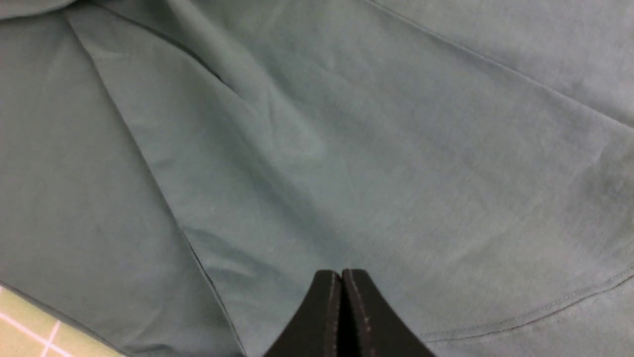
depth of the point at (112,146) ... 28.6 cm
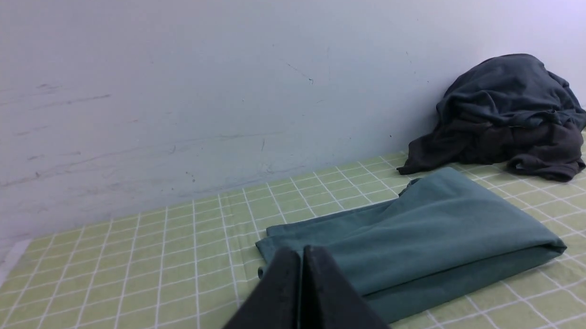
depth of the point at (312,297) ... 9.0 cm
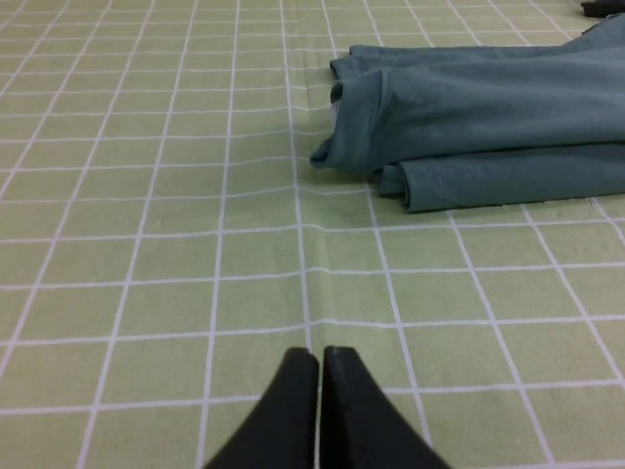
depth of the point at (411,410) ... 25.3 cm
